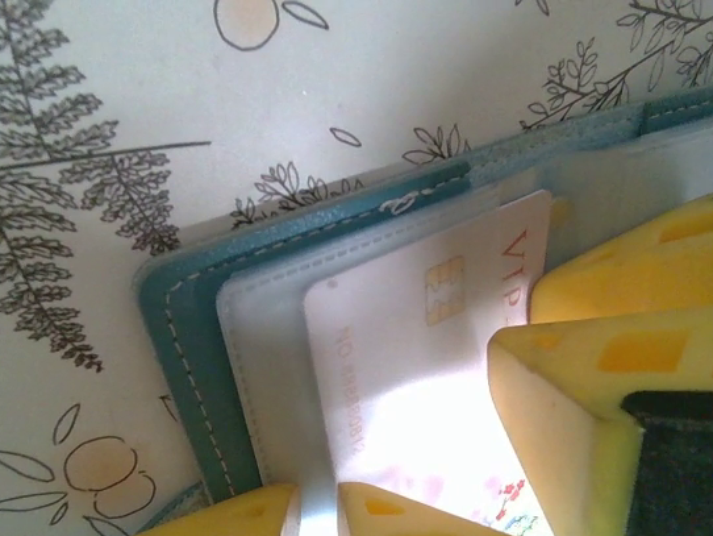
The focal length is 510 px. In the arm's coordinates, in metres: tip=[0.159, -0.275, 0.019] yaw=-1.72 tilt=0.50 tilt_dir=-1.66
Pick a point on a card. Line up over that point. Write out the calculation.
Card: at (407, 382)
Spot straight below the gripper: (314, 502)
Offset right in the image ≈ 0.018 m
Offset up in the image ≈ 0.020 m
Image right, in the arm's axes = (cos(yaw), sin(yaw)) = (cos(-1.72), sin(-1.72)) = (-0.149, -0.989)
Image up, in the arm's axes = (-sin(yaw), cos(yaw)) = (0.989, -0.149)
Move = offset right × image right + offset up × image up = 0.018 × (-0.149, -0.989) + 0.020 × (0.989, -0.149) = (0.017, -0.021) m
New position = tip + move = (0.159, -0.275) + (0.017, -0.021) = (0.176, -0.296) m
Length of the move = √(0.017² + (-0.021)²) = 0.027 m
Lined up before the move (within 0.02 m)? 0.027 ≥ 0.02, so no
